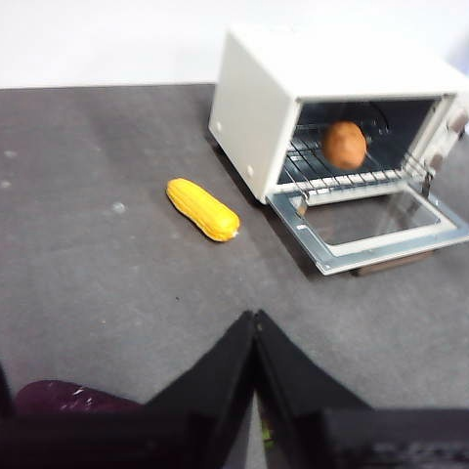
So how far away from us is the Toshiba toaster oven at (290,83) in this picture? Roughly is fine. Relative to the camera, the Toshiba toaster oven at (290,83) sits at a depth of 54 cm.
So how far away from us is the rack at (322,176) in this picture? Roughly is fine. Relative to the camera, the rack at (322,176) sits at a depth of 73 cm.
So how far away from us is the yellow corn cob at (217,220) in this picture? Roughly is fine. Relative to the camera, the yellow corn cob at (217,220) sits at a depth of 58 cm.
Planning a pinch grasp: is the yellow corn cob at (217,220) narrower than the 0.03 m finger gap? nope
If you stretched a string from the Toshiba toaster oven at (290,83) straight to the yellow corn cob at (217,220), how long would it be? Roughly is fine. The vector from the Toshiba toaster oven at (290,83) to the yellow corn cob at (217,220) has a length of 19 cm.
